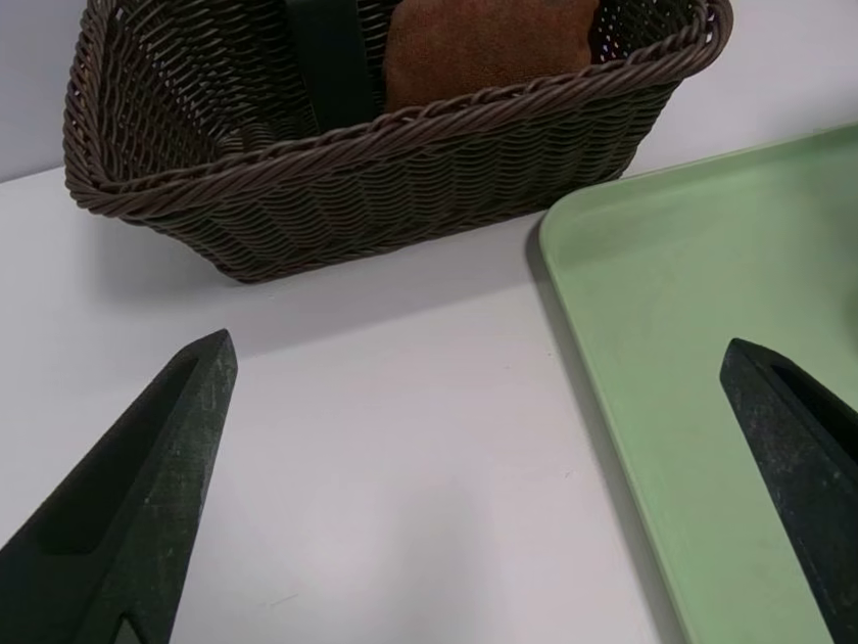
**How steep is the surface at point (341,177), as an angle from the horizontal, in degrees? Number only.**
61

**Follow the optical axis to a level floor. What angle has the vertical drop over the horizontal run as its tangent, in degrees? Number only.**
51

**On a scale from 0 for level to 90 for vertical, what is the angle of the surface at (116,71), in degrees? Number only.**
83

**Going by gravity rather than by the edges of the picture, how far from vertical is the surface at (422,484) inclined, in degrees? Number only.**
90

